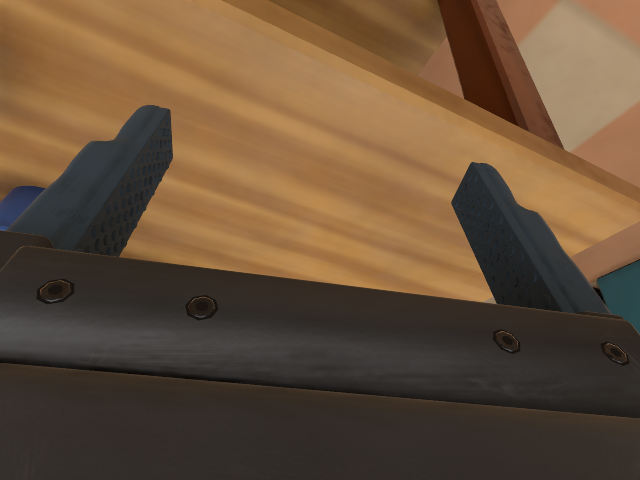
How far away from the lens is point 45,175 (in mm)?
381

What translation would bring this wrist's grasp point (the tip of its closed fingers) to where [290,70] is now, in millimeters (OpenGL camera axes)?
(-22, 90, -131)

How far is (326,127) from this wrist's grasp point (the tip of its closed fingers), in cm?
18.2

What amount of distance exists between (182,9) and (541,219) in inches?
9.60

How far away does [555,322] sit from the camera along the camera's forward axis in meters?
0.072

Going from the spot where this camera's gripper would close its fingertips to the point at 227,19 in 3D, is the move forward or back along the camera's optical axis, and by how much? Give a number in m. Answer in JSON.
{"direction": "forward", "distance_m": 0.103}

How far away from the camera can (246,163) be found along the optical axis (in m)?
0.358

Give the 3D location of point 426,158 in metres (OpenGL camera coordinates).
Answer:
(0.093, 0.071, -0.344)

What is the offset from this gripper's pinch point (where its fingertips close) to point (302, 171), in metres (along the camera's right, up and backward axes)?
(-0.017, 0.033, -0.214)

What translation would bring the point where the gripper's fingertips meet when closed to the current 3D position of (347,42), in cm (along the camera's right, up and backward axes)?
(1.9, 11.7, -14.4)

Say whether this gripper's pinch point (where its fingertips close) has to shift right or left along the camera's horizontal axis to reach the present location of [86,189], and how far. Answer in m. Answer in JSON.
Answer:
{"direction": "left", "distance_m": 0.057}

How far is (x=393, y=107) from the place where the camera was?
0.303 meters

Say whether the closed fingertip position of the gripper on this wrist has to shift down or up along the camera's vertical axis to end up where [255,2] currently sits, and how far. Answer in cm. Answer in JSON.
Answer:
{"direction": "up", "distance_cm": 13.0}

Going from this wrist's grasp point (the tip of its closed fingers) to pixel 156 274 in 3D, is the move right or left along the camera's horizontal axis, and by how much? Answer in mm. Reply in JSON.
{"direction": "left", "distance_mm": 27}

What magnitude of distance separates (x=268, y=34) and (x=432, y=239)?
27.9 centimetres

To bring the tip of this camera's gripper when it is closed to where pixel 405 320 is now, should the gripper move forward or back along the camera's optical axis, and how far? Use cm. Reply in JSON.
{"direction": "back", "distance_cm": 8.4}

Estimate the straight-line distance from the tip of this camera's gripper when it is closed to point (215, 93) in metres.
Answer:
0.187

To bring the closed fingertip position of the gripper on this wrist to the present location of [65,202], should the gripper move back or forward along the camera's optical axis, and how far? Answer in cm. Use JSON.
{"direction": "back", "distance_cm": 6.0}

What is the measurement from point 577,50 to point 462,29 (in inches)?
26.13

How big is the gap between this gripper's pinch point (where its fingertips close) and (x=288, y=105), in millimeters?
174
